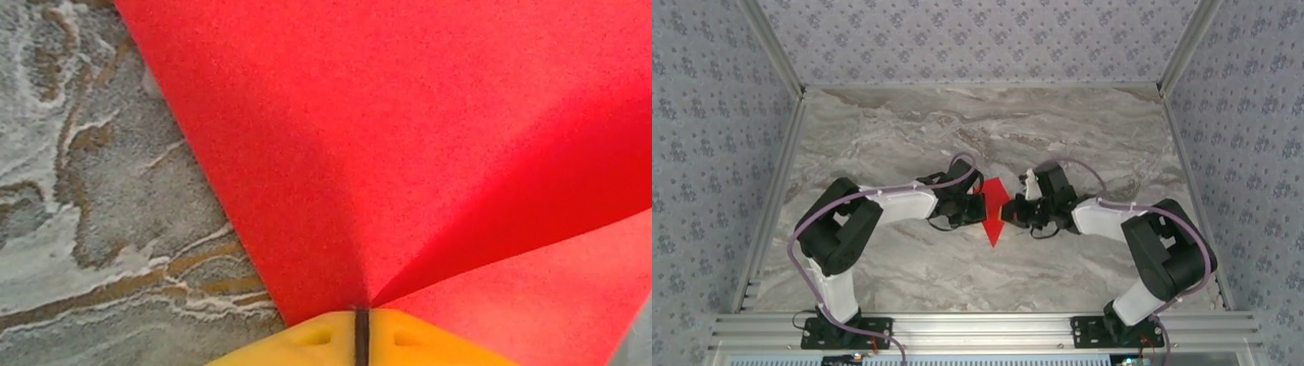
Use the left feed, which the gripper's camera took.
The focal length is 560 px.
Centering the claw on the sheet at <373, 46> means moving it 2 mm right and 47 mm up.
